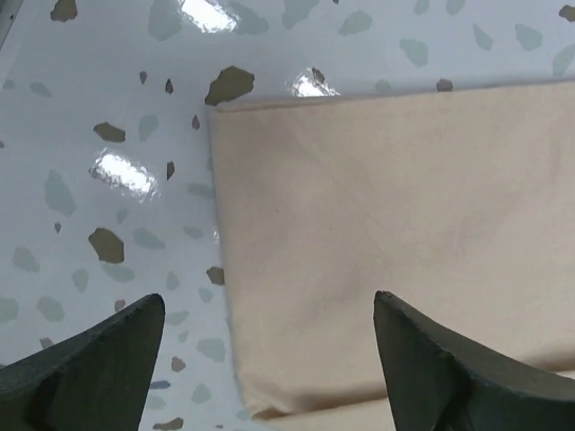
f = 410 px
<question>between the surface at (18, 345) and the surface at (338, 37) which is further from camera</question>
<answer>the surface at (18, 345)</answer>
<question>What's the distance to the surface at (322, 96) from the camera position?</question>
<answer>about 20.0 centimeters</answer>
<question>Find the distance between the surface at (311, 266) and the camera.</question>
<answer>about 23.1 centimeters</answer>
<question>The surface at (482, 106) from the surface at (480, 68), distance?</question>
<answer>about 1.9 centimeters</answer>
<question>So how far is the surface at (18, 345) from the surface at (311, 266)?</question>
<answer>about 16.7 centimeters</answer>
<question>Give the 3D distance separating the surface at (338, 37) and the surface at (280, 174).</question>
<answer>about 7.0 centimeters</answer>
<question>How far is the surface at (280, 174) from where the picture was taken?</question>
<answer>about 21.1 centimeters</answer>
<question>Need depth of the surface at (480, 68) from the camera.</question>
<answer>about 20.5 centimeters</answer>
